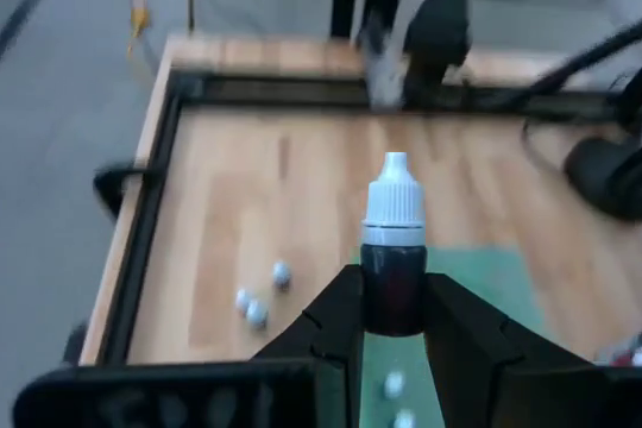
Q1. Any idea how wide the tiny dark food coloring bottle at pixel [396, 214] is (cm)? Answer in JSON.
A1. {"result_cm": 1.6}

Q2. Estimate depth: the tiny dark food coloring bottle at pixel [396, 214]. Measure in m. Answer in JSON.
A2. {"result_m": 0.099}

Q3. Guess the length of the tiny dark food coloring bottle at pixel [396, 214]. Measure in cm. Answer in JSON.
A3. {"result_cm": 4.9}

